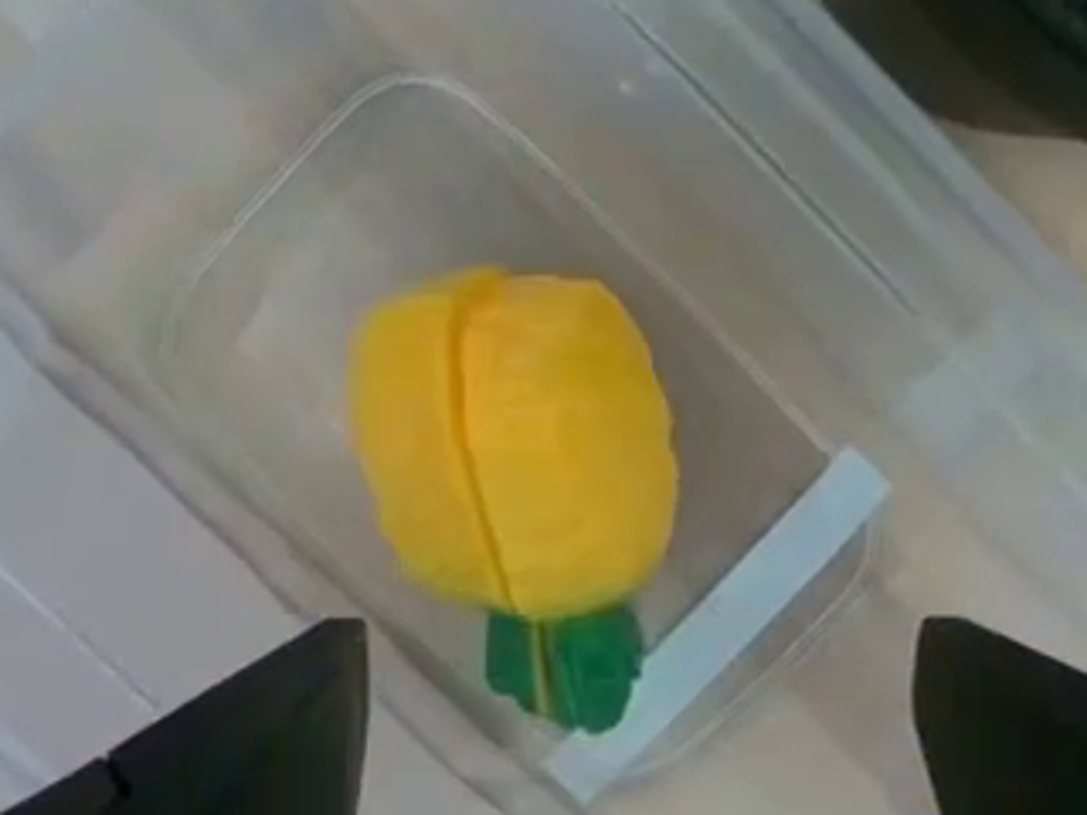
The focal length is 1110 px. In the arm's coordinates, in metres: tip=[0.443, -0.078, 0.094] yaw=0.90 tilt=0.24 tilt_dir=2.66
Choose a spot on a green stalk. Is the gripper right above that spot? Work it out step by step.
Green stalk: pixel (565, 667)
Where the gripper would land: (644, 549)
Error right in the picture ≈ -0.012 m
Error up in the picture ≈ -0.021 m
Picture right, in the arm's axes = (cos(yaw), sin(yaw)) = (cos(0.90), sin(0.90)) = (0.622, 0.783)
Picture up, in the arm's axes = (-sin(yaw), cos(yaw)) = (-0.783, 0.622)
Move = error right · picture right + error up · picture up = -0.012 · (0.622, 0.783) + (-0.021) · (-0.783, 0.622) = (0.009, -0.022) m
Target = tip + move = (0.443, -0.078) + (0.009, -0.022) = (0.452, -0.100) m
Length of the move = √(0.009² + (-0.022)²) = 0.024 m
Lined up (within 0.02 m)? 0.024 ≥ 0.02, so no
